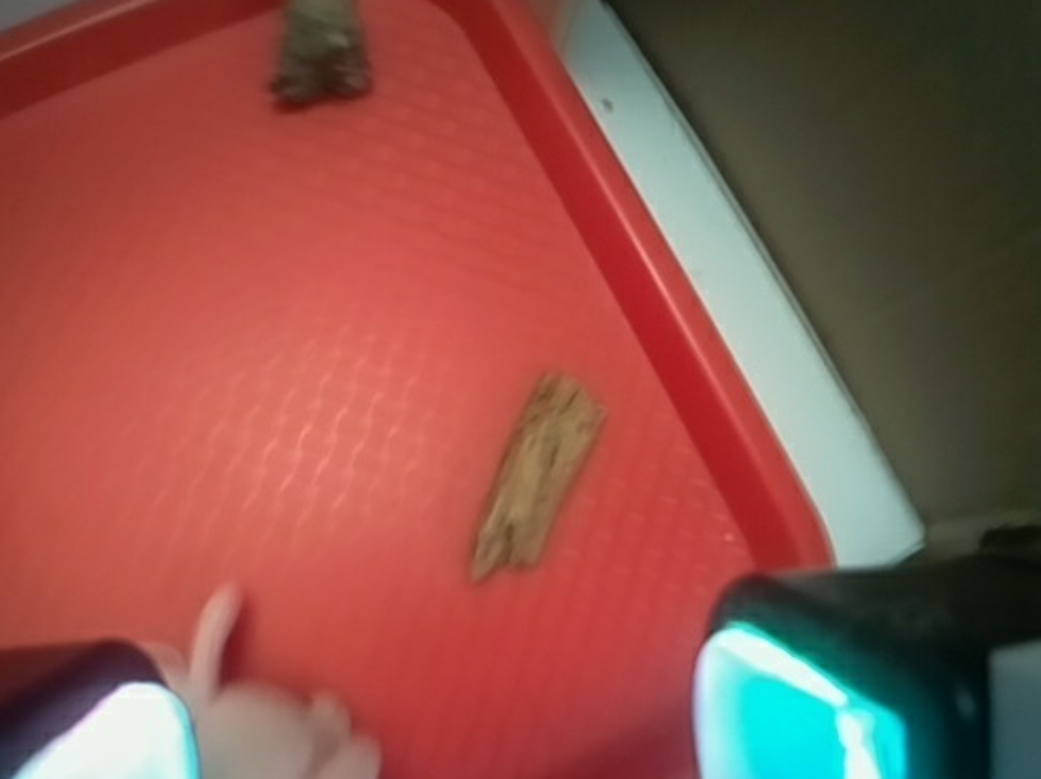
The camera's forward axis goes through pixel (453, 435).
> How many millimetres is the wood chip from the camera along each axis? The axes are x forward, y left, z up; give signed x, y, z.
[222, -27, -13]
